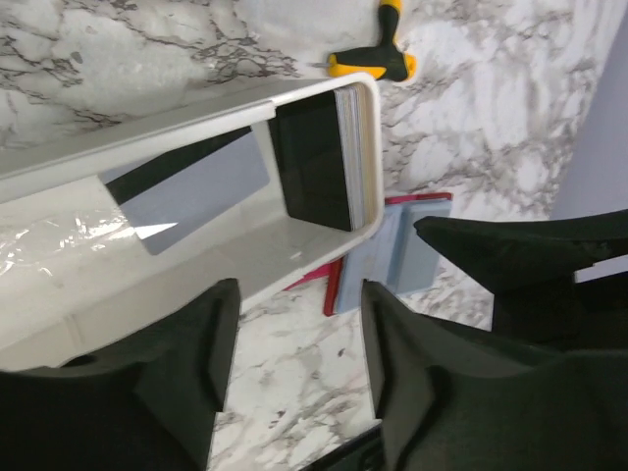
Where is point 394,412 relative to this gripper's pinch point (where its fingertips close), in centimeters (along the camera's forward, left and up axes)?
(-5.2, -2.6, -2.5)

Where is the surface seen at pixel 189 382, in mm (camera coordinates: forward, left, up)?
(95, 32, -35)

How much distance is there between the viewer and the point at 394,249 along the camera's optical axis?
1.165 ft

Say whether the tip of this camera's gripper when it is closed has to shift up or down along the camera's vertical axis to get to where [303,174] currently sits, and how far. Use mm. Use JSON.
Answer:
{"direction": "up", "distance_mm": 60}

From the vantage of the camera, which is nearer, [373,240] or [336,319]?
[373,240]

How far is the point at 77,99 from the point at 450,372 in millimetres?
190

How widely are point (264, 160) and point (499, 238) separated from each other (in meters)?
0.148

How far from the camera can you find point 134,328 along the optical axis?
0.186 m

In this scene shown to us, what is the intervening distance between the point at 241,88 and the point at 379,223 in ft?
0.377

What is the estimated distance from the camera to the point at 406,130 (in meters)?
0.326

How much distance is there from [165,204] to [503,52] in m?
0.360

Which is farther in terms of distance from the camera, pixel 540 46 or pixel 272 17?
pixel 540 46

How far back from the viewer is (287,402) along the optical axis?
351 mm

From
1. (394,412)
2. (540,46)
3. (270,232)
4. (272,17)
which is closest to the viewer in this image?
(394,412)

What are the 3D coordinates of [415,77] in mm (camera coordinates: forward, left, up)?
(310, -80, 132)

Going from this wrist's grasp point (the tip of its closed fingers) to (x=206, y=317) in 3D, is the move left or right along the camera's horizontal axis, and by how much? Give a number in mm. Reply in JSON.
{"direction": "left", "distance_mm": 24}

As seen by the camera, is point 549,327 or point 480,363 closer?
point 480,363

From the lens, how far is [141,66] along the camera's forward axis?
0.184 metres

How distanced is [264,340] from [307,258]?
0.114 meters

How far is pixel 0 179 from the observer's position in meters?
0.117

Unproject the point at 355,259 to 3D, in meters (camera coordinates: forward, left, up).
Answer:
(0.324, -0.032, -0.016)

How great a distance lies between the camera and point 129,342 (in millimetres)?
85

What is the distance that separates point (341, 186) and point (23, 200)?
0.511 feet

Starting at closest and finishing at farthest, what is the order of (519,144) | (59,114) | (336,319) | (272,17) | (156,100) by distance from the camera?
(59,114) → (156,100) → (272,17) → (336,319) → (519,144)

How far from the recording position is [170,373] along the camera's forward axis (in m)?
0.082

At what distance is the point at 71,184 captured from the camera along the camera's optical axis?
6.97 inches

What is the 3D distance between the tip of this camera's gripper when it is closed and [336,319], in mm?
213
